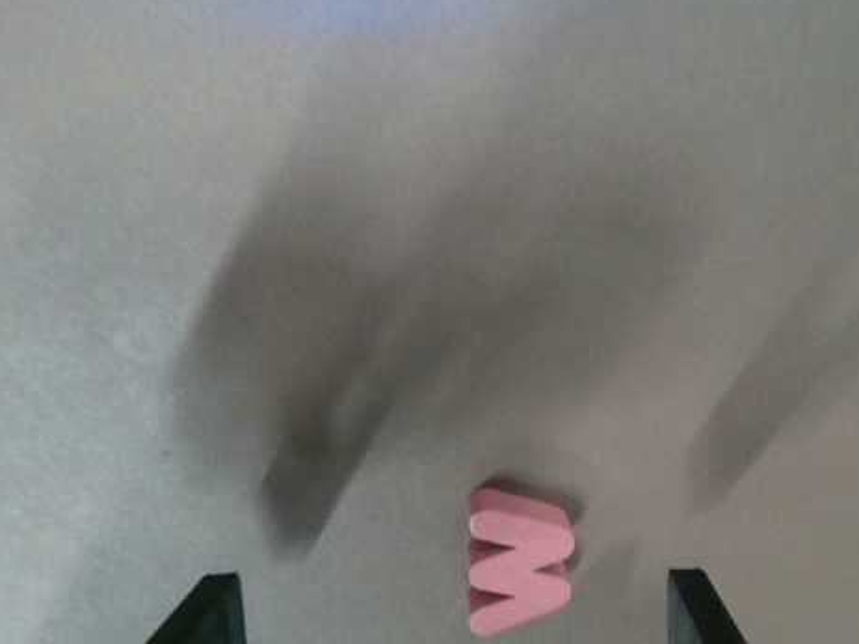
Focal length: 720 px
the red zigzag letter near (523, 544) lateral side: right
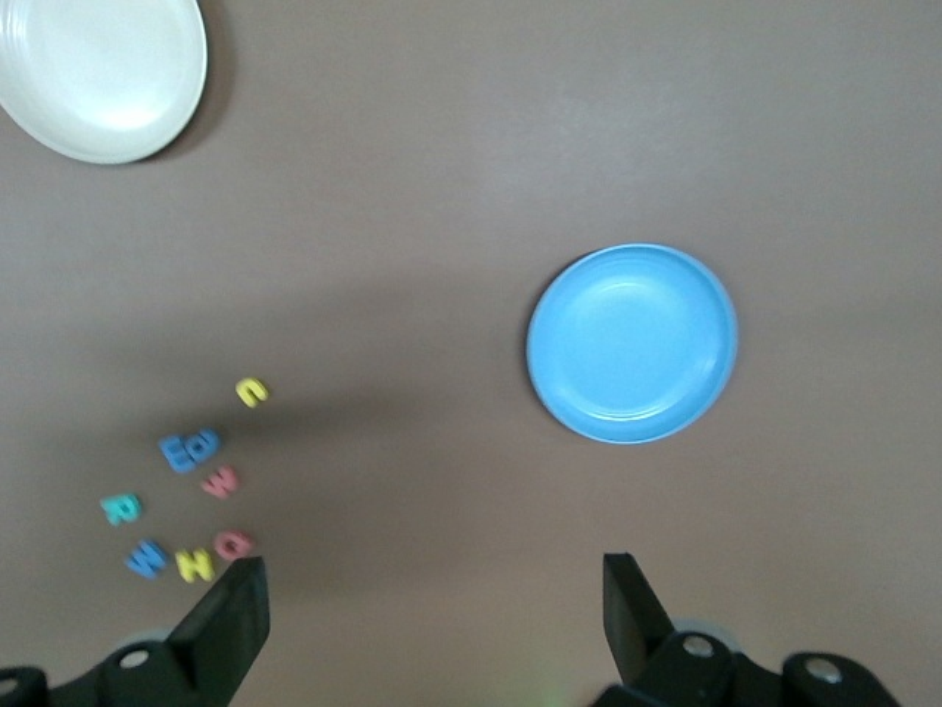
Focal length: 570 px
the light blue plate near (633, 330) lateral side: right
